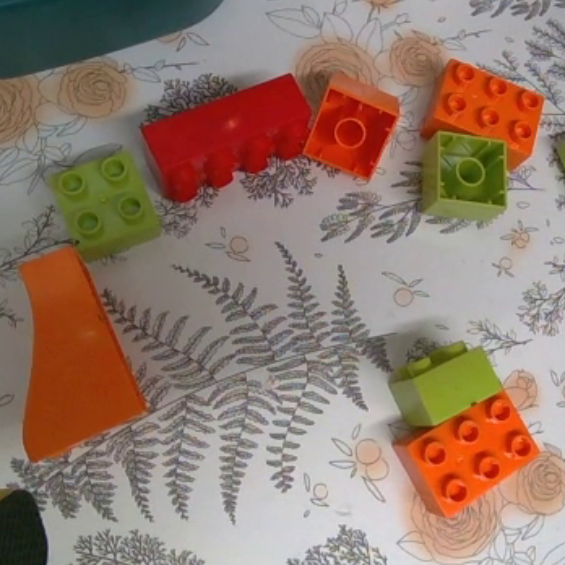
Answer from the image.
Suppose you tipped the photo onto its side so its top edge faced right. Which of the green square brick at (104,202) or the orange brick at (479,104) would sit nearer the right edge?
[A] the orange brick [B] the green square brick
=> [A]
Asked to hand over the left-hand one of the two as seen in the picture, which would you give, the orange brick at (479,104) or the green square brick at (104,202)?
[A] the orange brick [B] the green square brick
=> [B]
If the green square brick at (104,202) were pushed a little toward the left edge of the frame, would it get farther from the centre?
[A] no [B] yes
=> [B]
